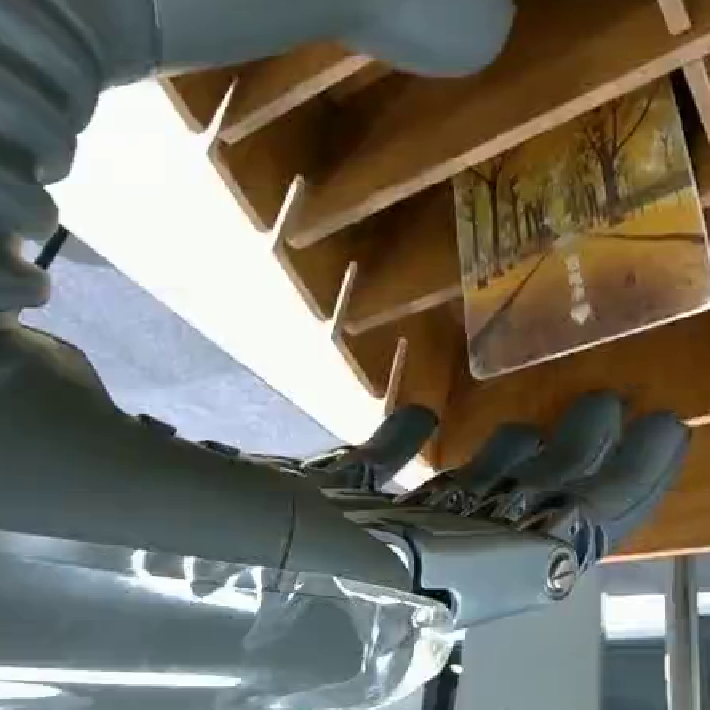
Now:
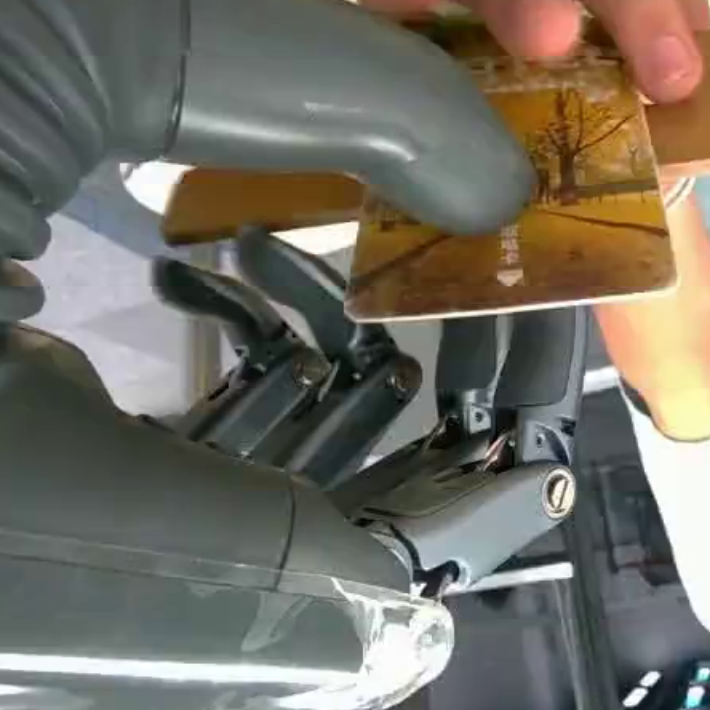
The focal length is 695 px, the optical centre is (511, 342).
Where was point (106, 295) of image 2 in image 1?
[274, 444]
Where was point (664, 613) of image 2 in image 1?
out of view
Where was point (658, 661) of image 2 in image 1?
out of view
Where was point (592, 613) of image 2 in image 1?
out of view
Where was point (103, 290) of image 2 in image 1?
[272, 440]
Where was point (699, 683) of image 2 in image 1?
out of view
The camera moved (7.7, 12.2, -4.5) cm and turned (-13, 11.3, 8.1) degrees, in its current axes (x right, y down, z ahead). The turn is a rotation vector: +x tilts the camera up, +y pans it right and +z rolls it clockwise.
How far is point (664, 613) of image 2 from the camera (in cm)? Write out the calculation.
Match in image 1: out of view, so can't triangulate
Estimated depth ≈ 322.6 cm
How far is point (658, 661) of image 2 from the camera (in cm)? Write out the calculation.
Match in image 1: out of view, so can't triangulate
Estimated depth ≈ 322.5 cm
